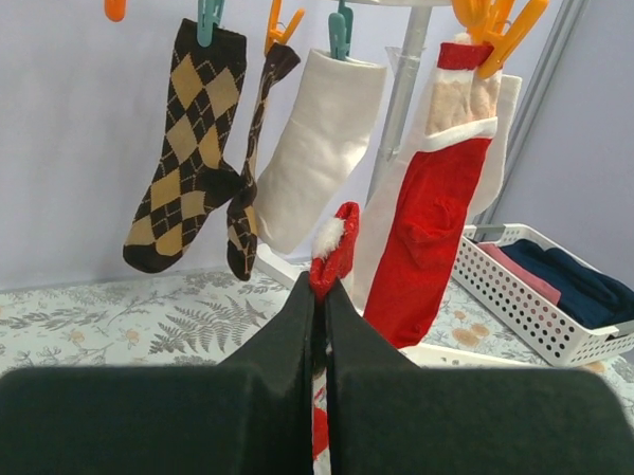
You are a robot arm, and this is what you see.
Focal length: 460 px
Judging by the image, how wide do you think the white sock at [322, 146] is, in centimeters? Edge to edge, the white sock at [322, 146] spans 8.4 centimeters.
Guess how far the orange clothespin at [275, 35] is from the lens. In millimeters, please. The range from the camera to the orange clothespin at [275, 35] is 436 millimeters.
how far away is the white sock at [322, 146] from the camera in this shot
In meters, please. In this image, the depth of the white sock at [322, 146] is roughly 0.476 meters.
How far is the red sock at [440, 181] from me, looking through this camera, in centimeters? The camera is separated from the red sock at [440, 181] by 32.8 centimeters.
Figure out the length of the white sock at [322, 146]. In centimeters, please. Based on the photo, the length of the white sock at [322, 146] is estimated at 22.5 centimeters.
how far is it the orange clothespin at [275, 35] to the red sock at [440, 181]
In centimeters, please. Going straight from the orange clothespin at [275, 35] to the red sock at [440, 181] covers 22.8 centimeters.
